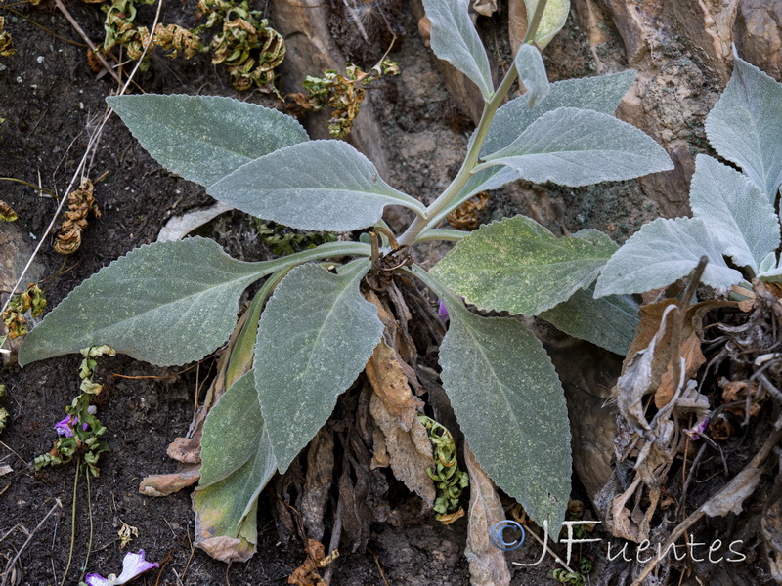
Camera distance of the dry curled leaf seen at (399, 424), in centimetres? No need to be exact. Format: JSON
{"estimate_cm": 59}

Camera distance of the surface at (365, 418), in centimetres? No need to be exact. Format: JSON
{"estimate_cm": 60}

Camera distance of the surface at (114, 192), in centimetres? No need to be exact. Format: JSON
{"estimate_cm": 64}

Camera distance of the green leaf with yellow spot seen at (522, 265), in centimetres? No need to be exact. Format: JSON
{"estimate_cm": 57}

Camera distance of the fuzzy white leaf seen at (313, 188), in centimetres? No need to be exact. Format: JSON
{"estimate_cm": 56}

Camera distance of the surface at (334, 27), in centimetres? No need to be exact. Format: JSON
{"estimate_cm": 70}

